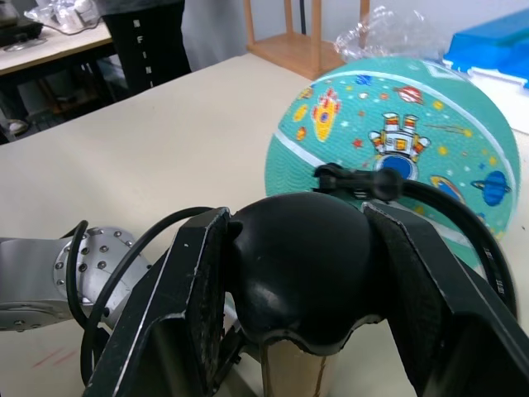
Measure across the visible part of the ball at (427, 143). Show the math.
True size ≈ 16.0 cm
Edge pixels: (284, 115), (519, 161)
Size in the image = √((519 - 284)² + (161 - 115)²) = 239 px
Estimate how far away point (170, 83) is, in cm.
77.1
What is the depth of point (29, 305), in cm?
22.1
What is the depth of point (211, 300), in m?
0.07
